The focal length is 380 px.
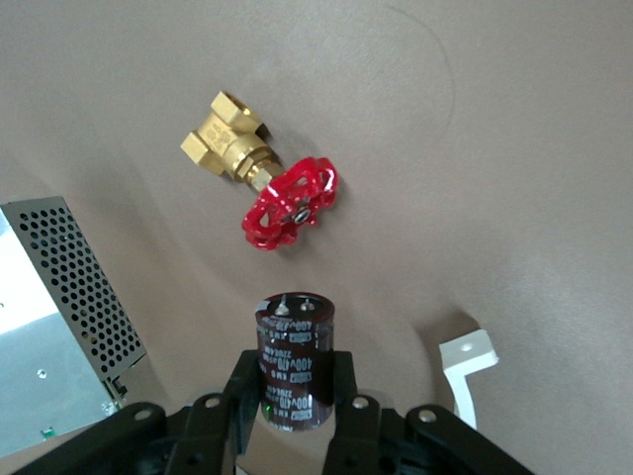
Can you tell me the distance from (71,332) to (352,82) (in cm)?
19.0

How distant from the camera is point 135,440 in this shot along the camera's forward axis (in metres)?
0.101

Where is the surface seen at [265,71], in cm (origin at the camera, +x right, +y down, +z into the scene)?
(-2.7, -8.5, 19.1)

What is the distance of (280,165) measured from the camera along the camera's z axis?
0.590ft

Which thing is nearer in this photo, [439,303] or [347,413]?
[347,413]

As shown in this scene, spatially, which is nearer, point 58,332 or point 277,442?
point 58,332

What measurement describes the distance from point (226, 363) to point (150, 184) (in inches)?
4.46

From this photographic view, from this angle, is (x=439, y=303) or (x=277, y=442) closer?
(x=439, y=303)

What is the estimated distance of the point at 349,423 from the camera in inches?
4.21

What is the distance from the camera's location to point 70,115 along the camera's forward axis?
21.2cm

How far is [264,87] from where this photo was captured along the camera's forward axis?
19.3 cm

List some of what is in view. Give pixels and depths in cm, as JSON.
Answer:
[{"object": "perforated metal box", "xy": [59, 327], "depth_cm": 19.6}, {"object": "red handwheel", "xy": [267, 188], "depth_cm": 15.5}]

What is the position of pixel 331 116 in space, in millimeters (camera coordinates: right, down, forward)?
(6, -63, 191)

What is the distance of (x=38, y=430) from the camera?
0.701 feet

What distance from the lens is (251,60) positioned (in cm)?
19.1

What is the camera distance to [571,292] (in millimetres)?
191

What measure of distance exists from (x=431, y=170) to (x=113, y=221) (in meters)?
0.180

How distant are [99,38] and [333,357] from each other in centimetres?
20.2
